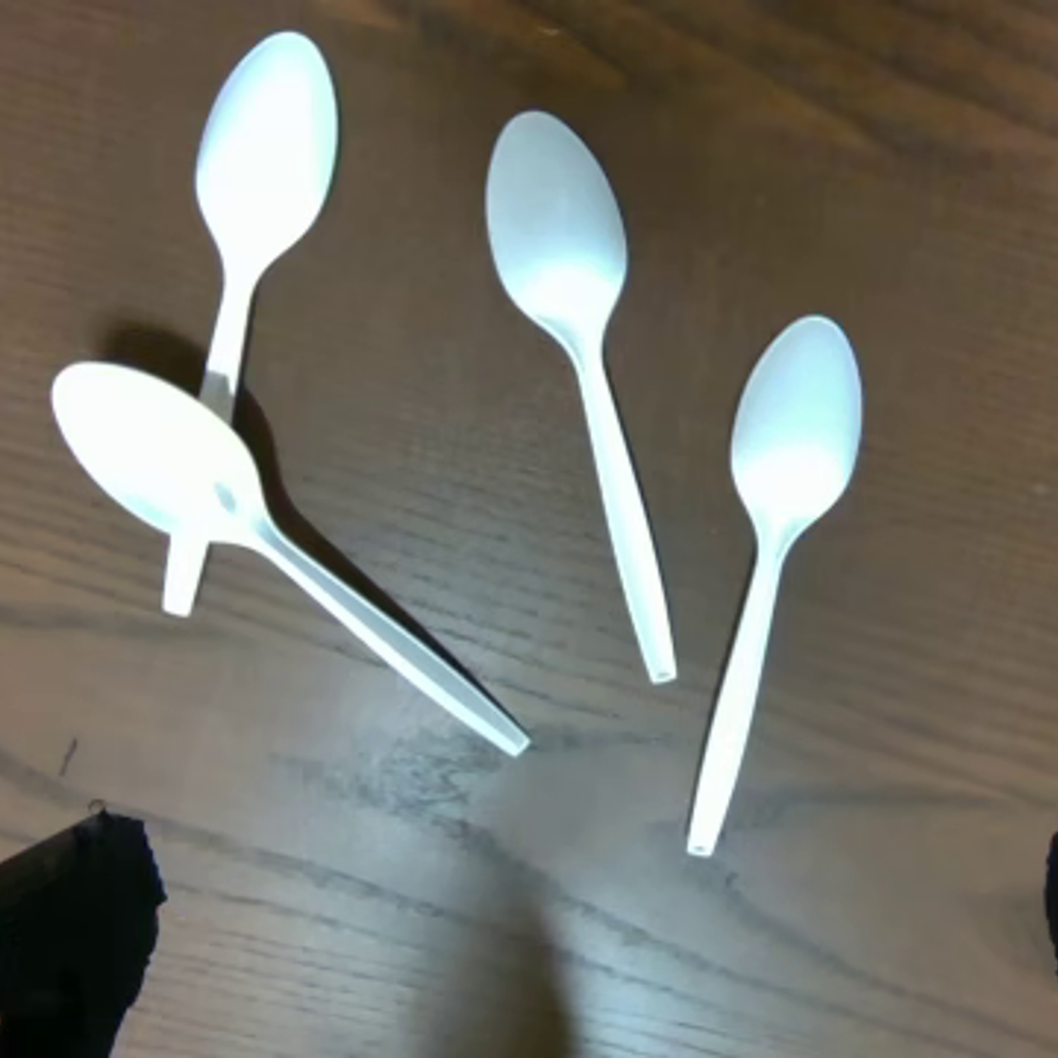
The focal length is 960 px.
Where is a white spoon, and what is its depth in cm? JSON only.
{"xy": [556, 224], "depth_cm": 26.5}
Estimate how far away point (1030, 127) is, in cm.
26.8
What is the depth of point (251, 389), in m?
0.277
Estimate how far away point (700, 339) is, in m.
0.276
